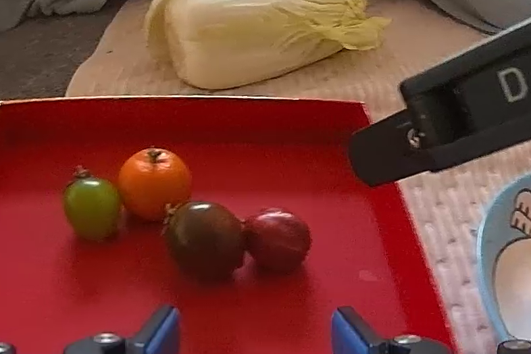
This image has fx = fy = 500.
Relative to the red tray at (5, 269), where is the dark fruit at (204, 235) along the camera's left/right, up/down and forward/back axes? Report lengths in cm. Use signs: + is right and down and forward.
(10.9, -2.1, -1.3)
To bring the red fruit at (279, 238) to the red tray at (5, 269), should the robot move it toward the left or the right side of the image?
left
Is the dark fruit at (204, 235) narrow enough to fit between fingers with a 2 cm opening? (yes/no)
No
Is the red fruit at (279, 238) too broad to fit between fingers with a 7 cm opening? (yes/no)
No
